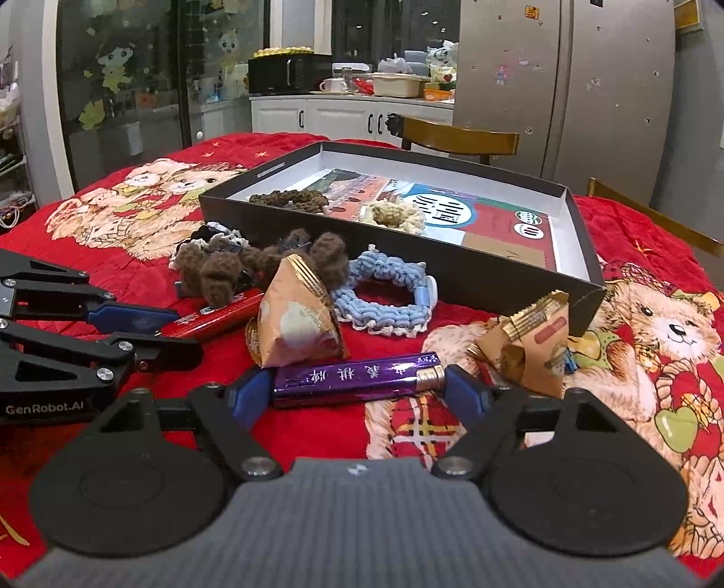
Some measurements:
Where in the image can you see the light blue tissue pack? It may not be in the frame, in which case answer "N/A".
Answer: N/A
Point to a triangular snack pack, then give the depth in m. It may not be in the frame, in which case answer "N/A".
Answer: (297,324), 0.134 meters
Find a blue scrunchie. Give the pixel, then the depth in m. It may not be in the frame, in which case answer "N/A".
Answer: (385,299), 0.214 meters
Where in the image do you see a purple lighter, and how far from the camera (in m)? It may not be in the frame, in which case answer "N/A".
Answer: (358,378), 0.139 meters
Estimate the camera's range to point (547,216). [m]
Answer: 0.324 meters
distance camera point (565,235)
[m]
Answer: 0.283 meters
